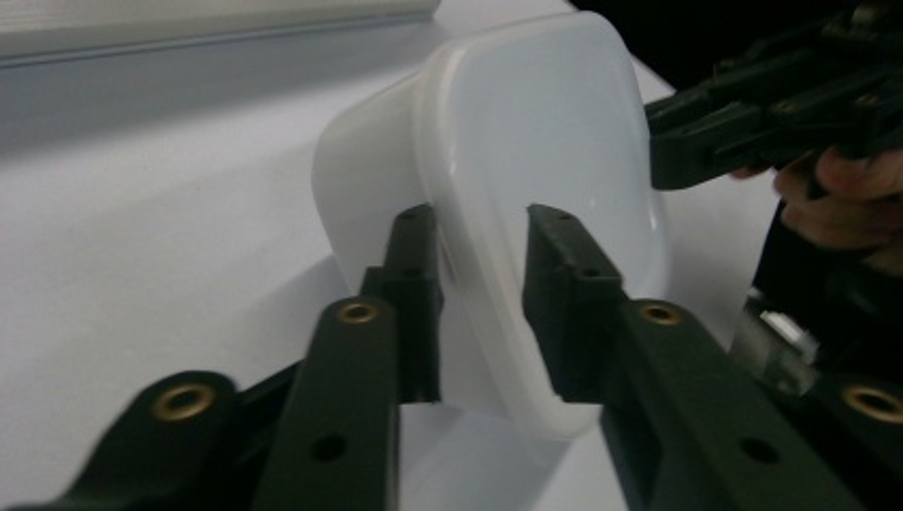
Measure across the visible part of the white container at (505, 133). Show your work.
Real span ≈ 10.3 cm
Opposite edges: (451, 43), (550, 438)
Apparent span = √((550 - 451)² + (438 - 43)²) = 407 px
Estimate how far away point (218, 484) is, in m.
0.055
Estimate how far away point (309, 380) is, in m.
0.061
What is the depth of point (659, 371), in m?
0.062
